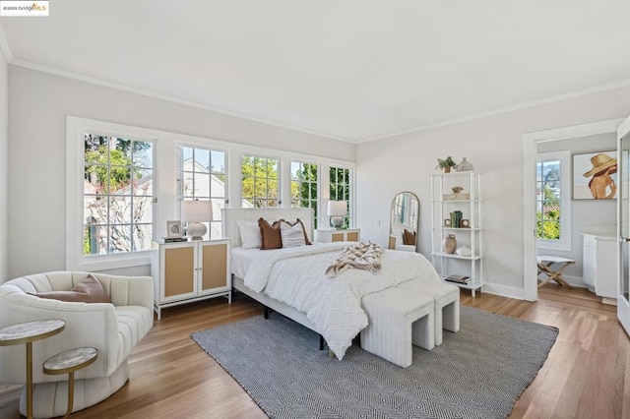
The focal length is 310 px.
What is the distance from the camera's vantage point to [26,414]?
178cm

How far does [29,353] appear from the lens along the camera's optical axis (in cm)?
158

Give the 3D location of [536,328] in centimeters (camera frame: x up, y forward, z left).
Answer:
(-119, 308, -222)

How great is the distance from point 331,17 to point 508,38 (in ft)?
4.79

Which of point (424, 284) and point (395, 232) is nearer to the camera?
point (424, 284)

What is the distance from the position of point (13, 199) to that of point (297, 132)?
3713 millimetres

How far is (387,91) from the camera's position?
3639 millimetres

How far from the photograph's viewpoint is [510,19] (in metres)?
2.23

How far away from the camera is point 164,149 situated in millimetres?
3859

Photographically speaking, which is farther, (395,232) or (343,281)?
(395,232)

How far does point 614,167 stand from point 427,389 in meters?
4.83

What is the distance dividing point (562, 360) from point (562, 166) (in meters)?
3.83

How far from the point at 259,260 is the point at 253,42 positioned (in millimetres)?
2087

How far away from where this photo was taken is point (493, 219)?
4.38m

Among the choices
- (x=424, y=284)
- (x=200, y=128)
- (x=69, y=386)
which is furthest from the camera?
(x=200, y=128)

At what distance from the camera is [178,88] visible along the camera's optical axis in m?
3.56

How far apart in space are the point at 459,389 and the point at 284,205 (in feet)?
11.8

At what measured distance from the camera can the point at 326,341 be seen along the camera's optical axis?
2.54 m

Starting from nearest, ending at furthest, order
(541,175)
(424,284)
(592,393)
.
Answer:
(592,393) < (424,284) < (541,175)

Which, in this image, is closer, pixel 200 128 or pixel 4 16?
pixel 4 16

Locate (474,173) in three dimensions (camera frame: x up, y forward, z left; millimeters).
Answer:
(524, 4500, -2335)

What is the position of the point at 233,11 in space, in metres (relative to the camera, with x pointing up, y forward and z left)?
(1.39, 2.16, 0.57)

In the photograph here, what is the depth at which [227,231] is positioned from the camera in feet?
14.0
